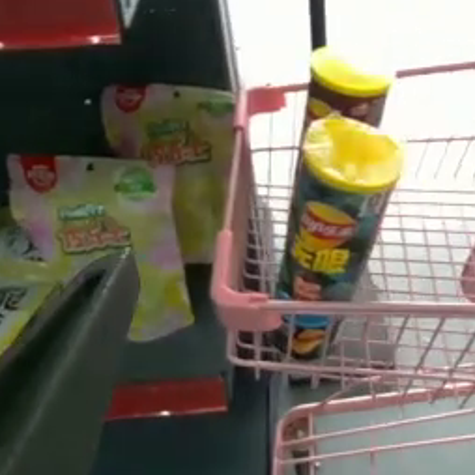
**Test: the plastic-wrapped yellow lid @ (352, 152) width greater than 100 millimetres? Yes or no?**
No

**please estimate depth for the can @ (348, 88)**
482 millimetres or so.

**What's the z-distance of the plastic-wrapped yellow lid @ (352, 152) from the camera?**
Its depth is about 408 millimetres.

